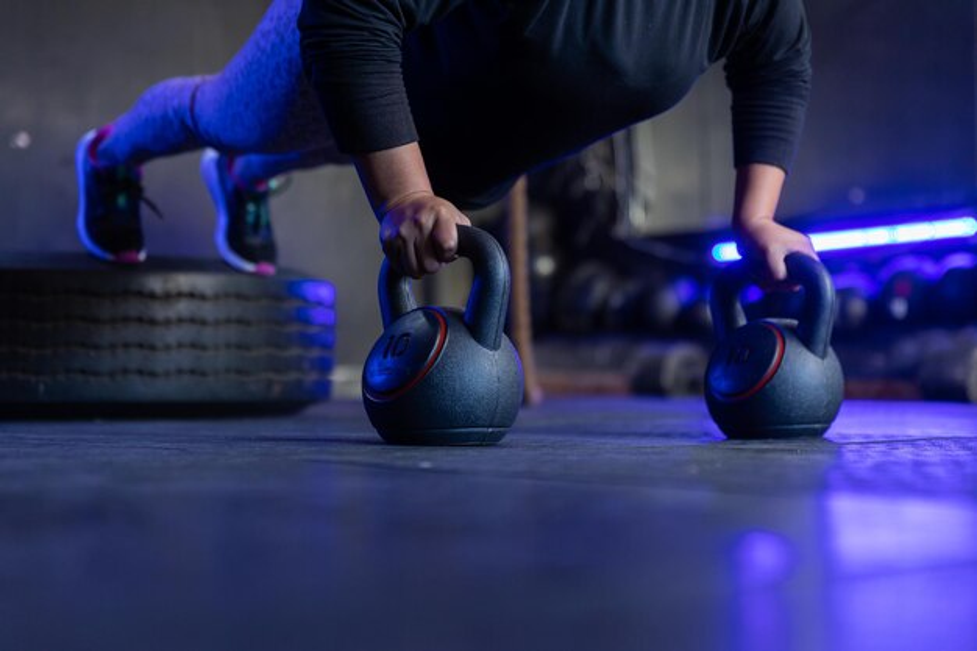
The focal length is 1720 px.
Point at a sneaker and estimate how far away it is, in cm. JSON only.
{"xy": [108, 206], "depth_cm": 283.2}
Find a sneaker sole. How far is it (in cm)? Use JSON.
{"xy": [83, 206], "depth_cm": 284.8}
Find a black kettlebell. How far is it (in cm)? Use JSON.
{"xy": [445, 358], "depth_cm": 194.3}
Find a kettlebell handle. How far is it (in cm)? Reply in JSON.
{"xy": [478, 298], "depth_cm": 194.8}
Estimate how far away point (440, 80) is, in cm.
218.8
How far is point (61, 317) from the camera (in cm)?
270.6
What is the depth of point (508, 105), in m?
2.192
